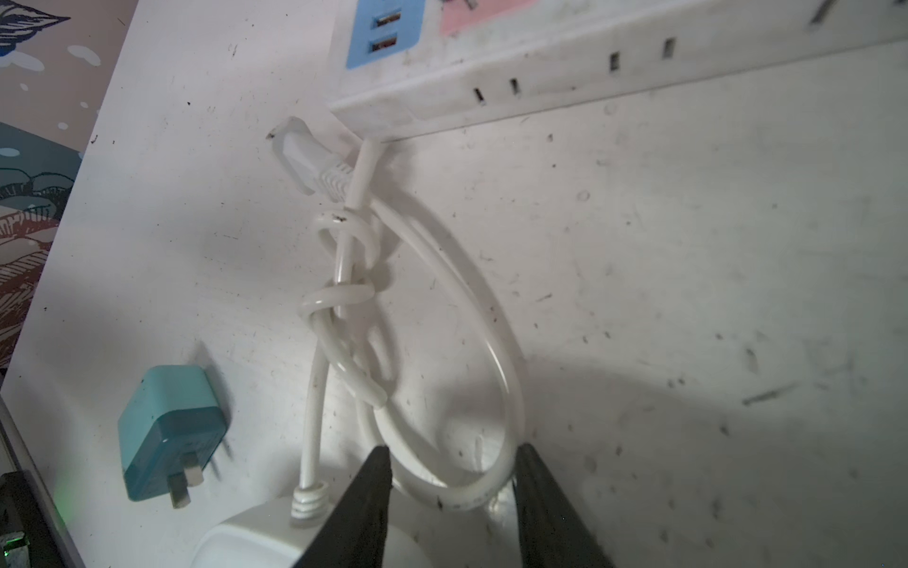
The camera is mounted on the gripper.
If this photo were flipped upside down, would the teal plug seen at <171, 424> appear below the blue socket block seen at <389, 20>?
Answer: No
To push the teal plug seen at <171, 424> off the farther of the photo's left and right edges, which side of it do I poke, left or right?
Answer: Left
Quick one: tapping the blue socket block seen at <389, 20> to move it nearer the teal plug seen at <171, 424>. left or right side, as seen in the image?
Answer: Right
